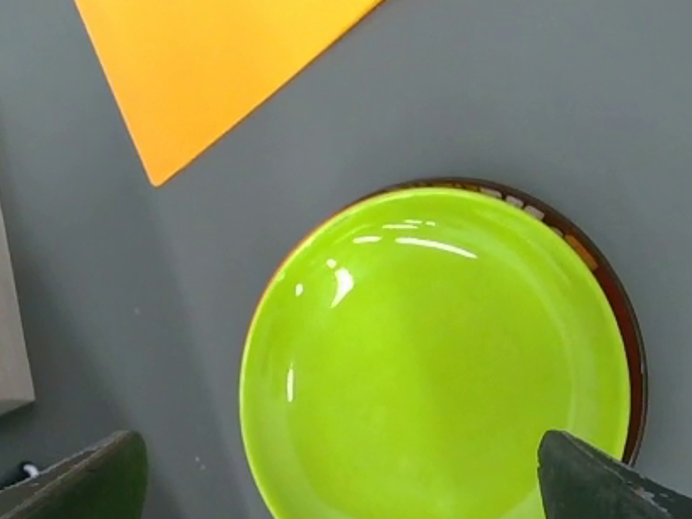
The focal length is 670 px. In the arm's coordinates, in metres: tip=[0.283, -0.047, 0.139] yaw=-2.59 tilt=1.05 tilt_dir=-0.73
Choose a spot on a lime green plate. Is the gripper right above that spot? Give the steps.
Lime green plate: at (432, 332)
Spot straight below the gripper: (477, 438)
Offset right in the image ~ -0.017 m
Offset up in the image ~ 0.040 m
Image right, in the arm's axes = (cos(yaw), sin(yaw)) = (cos(-2.59), sin(-2.59)) = (-0.852, -0.524)
Image up, in the arm's axes = (-sin(yaw), cos(yaw)) = (0.524, -0.852)
Move = offset right * image right + offset up * image up = -0.017 * (-0.852, -0.524) + 0.040 * (0.524, -0.852) = (0.035, -0.025) m
Target = tip + move = (0.283, -0.047) + (0.035, -0.025) = (0.318, -0.072) m
Length of the move = sqrt(0.035**2 + (-0.025)**2) = 0.043 m
Lined up (within 0.02 m)? 0.043 >= 0.02, so no
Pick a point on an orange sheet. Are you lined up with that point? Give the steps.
Orange sheet: at (201, 26)
Spot straight below the gripper: (477, 438)
Offset right in the image ~ -0.138 m
Offset up in the image ~ 0.201 m
Image right, in the arm's axes = (cos(yaw), sin(yaw)) = (cos(-2.59), sin(-2.59)) = (-0.852, -0.524)
Image up, in the arm's axes = (-sin(yaw), cos(yaw)) = (0.524, -0.852)
Move = offset right * image right + offset up * image up = -0.138 * (-0.852, -0.524) + 0.201 * (0.524, -0.852) = (0.223, -0.099) m
Target = tip + move = (0.283, -0.047) + (0.223, -0.099) = (0.506, -0.146) m
Length of the move = sqrt(0.223**2 + (-0.099)**2) = 0.244 m
Lined up (within 0.02 m)? 0.244 >= 0.02, so no
